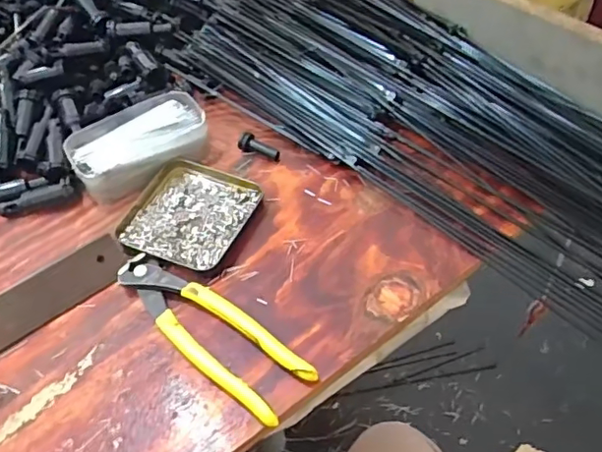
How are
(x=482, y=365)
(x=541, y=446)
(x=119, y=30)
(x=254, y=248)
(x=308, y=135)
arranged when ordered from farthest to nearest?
1. (x=482, y=365)
2. (x=541, y=446)
3. (x=119, y=30)
4. (x=308, y=135)
5. (x=254, y=248)

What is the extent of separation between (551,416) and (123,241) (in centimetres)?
89.6

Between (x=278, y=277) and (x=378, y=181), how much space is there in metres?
0.12

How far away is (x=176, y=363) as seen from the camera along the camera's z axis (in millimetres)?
383

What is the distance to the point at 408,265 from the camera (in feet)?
1.38

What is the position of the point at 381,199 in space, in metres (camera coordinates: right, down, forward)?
(0.066, -0.022, 0.461)

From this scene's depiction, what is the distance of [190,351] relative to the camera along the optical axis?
37.8 centimetres

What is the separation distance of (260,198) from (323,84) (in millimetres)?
142

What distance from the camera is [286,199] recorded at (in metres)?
0.47

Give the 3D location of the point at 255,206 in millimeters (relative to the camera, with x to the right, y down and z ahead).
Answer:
(-38, -16, 458)

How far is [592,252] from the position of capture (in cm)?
41.6

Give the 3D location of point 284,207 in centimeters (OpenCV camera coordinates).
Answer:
(-1.4, -1.5, 46.6)

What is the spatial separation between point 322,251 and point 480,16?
276mm

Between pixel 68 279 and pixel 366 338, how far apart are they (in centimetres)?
22.6

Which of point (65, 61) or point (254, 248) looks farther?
point (65, 61)

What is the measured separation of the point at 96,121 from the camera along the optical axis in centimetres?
49.7

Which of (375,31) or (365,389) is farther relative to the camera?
(365,389)

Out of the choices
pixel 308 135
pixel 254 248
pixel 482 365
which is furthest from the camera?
pixel 482 365

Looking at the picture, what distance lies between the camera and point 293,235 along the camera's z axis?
1.461ft

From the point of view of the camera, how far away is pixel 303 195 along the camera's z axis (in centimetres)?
47.3

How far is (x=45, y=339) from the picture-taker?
40.1 centimetres

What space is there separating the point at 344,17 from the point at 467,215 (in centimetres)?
25.4

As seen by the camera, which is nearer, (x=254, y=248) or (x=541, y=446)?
(x=254, y=248)
